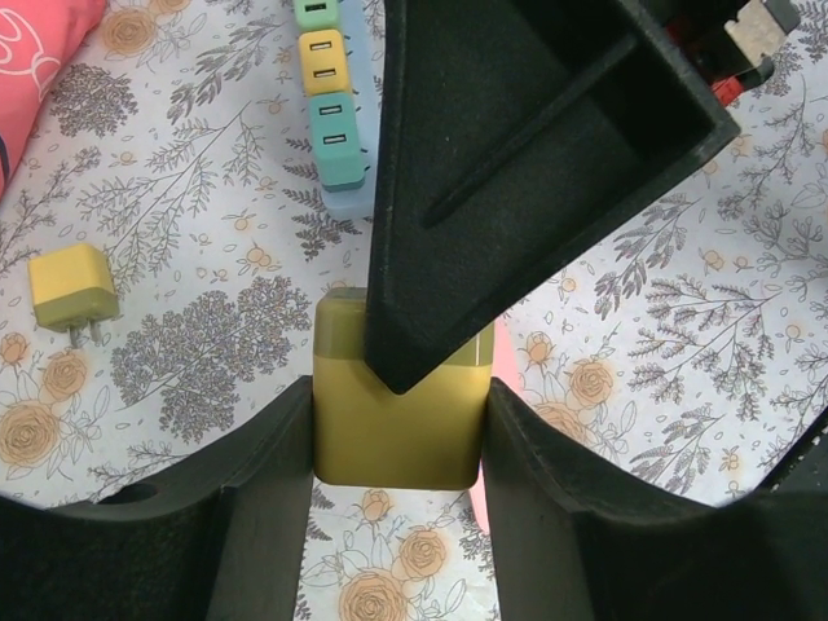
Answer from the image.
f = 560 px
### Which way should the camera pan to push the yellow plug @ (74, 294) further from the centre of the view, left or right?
Right

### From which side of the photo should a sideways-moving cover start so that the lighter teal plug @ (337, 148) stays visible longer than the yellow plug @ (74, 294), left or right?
Left

